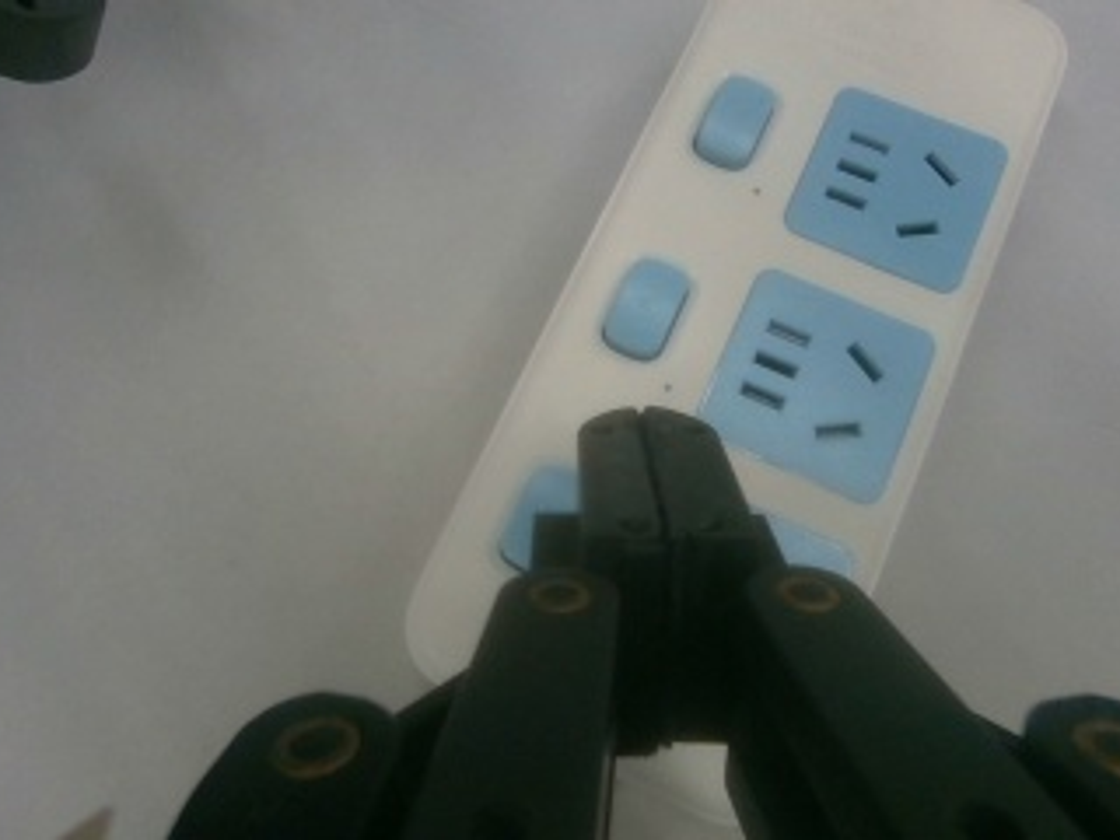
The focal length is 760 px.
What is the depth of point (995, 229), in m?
0.14
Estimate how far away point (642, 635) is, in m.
0.08
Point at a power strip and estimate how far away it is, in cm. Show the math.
Position in the image: (778, 288)
Endpoints: (578, 266), (926, 440)
Size in the image = sqrt((926 - 578)^2 + (440 - 266)^2) = 389 px
Actual size ≈ 6.9 cm
Distance from the camera = focal length * actual size / size in the image = 760 * 6.9 / 389 = 13.5 cm
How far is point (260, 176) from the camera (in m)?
0.18
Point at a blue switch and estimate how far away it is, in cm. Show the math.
Position in the image: (740, 106)
Endpoints: (707, 109), (760, 136)
Size in the image = sqrt((760 - 707)^2 + (136 - 109)^2) = 59 px
Actual size ≈ 1.1 cm
Distance from the camera = focal length * actual size / size in the image = 760 * 1.1 / 59 = 14.2 cm
